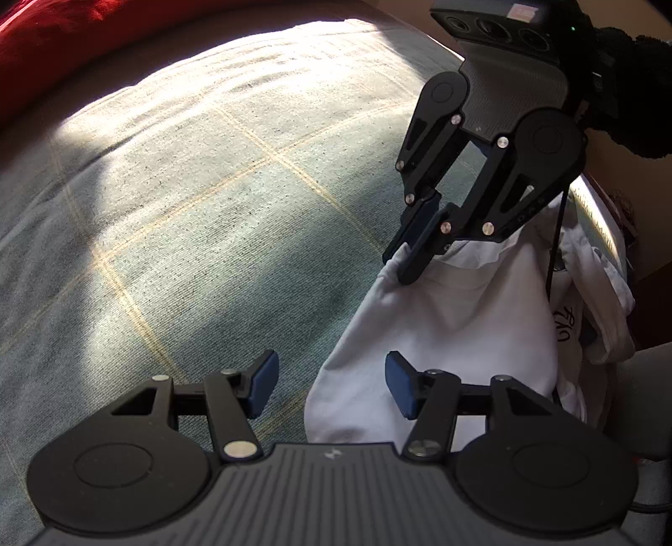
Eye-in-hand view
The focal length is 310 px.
Depth check: which is nearer the camera, pixel column 493, row 401 or pixel column 77, row 225? Reply in plain English. That would be pixel column 493, row 401.
Along the viewing direction, how far away is pixel column 142, row 85? Reply in plain English. Roughly 24.5 cm.
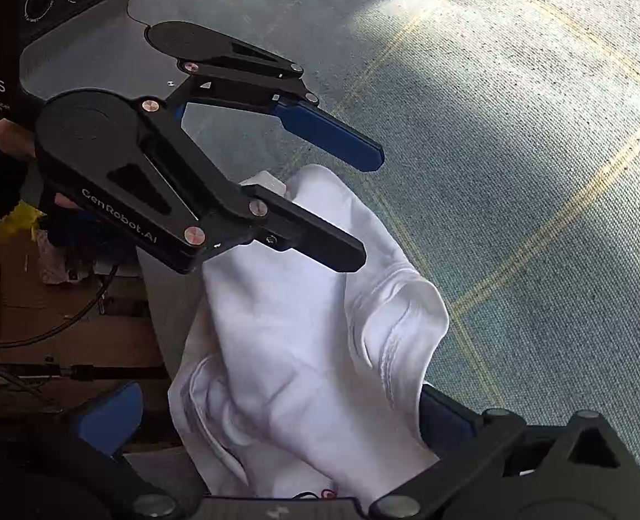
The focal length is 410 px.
Depth check: which is nearer the camera, pixel column 433, row 375 or pixel column 355, row 227? Reply in plain English. That would be pixel column 433, row 375.
Along the viewing direction, how far away is pixel column 478, row 436? Reply in plain English. Roughly 8.0 cm.
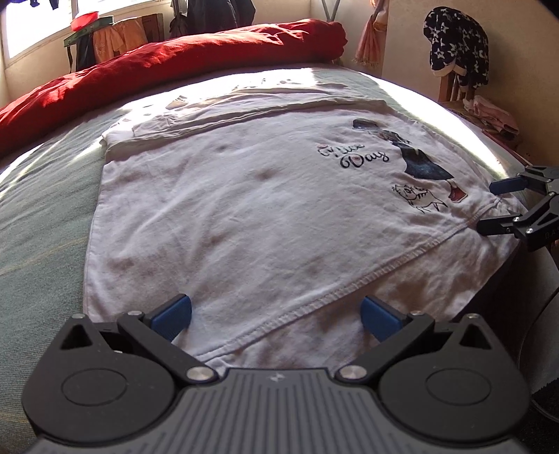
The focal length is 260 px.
Depth check: which is nearer the camera, pixel column 270, row 160 or pixel column 312, row 225? Reply in plain English. That would be pixel column 312, row 225.
Along the viewing direction, how far away is pixel column 190, row 227? Reply in plain English. Roughly 18.4 cm.
